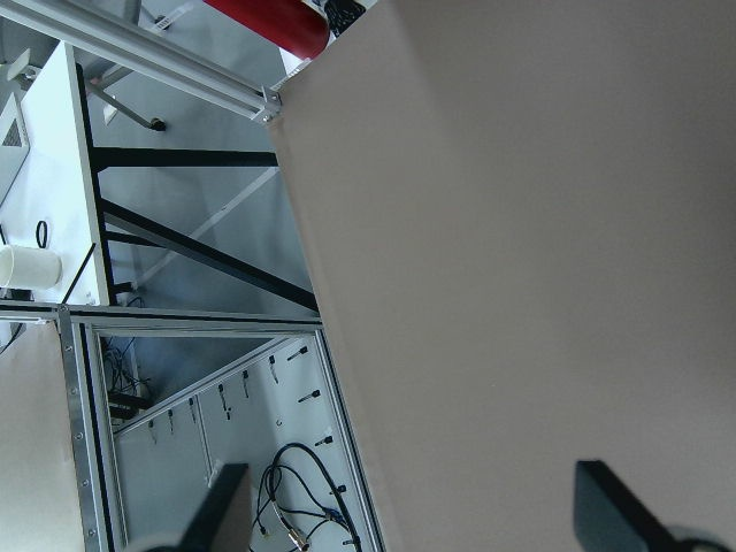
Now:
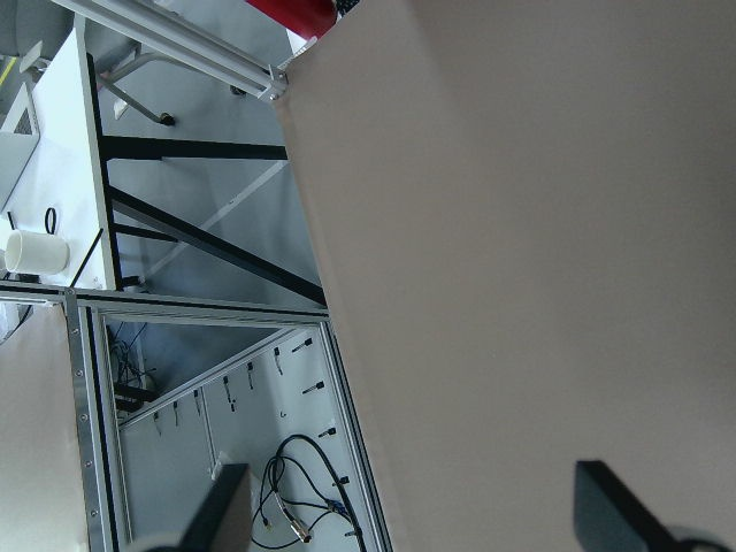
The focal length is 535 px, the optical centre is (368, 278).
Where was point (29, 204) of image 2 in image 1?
[19, 216]
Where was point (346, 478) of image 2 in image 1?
[343, 487]
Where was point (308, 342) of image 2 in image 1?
[304, 350]
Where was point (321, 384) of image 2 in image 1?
[317, 393]
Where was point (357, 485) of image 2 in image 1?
[354, 494]
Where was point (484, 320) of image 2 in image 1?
[482, 347]
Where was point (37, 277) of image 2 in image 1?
[29, 292]
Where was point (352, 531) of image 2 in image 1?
[350, 540]
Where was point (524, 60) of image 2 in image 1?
[519, 86]
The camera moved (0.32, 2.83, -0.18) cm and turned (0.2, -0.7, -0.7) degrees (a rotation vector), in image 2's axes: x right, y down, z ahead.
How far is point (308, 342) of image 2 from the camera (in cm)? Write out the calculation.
Match in image 1: (304, 350)
Lens distortion: small
Without the rotation = (304, 350) rotated by (-0.2, 0.7, 0.7) degrees = (310, 351)
Parallax in y = 351 - 342 = 9 px, too small to triangulate
Depth by eye: about 167.1 cm
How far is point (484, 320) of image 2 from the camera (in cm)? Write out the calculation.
Match in image 1: (482, 347)
Lens distortion: small
Without the rotation = (482, 347) rotated by (-0.2, 0.7, 0.7) degrees = (488, 351)
Parallax in y = 351 - 320 = 31 px
Pixels from centre = 351 - 278 = 73 px
Depth = (focal length * move down - pixels from centre * move ahead) / parallax = (535 * 2.83 - 73 * (-0.18)) / 31 = (1514.05 - (-13.14)) / 31 = 1527.19 / 31 = 49.3 cm
